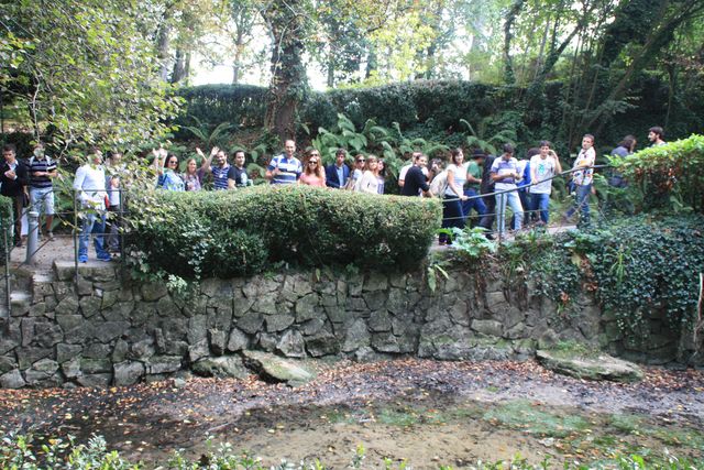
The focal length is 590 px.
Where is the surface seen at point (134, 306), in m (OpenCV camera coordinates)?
(-2.95, 0.97, 7.98)

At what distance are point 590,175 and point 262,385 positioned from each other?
623 centimetres

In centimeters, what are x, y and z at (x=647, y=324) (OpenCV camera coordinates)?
(458, 138, 912)

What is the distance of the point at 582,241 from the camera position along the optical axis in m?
9.32

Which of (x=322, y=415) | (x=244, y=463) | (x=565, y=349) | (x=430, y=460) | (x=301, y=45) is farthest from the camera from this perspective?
(x=301, y=45)

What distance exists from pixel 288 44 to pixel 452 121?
584cm

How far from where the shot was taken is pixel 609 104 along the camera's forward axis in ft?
48.3

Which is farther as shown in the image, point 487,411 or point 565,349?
point 565,349

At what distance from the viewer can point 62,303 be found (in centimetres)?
772

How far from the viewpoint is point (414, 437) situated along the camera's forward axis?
20.7 ft

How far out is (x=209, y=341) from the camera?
820 centimetres

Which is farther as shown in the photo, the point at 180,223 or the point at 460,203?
the point at 460,203

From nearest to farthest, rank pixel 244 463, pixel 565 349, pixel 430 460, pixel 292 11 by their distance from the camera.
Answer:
1. pixel 244 463
2. pixel 430 460
3. pixel 565 349
4. pixel 292 11

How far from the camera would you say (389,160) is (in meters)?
15.0

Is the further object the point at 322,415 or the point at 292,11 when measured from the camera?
the point at 292,11

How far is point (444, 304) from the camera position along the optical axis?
909 centimetres

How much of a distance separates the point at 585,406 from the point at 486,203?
4.33m

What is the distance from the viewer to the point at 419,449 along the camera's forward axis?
19.7 feet

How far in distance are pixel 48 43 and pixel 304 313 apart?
4.72m

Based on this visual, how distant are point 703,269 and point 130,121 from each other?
27.2 feet

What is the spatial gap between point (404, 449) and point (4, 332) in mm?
5284

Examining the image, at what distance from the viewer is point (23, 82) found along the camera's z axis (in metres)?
5.51

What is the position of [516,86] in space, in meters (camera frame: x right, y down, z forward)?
(4.79, -4.32, 17.09)
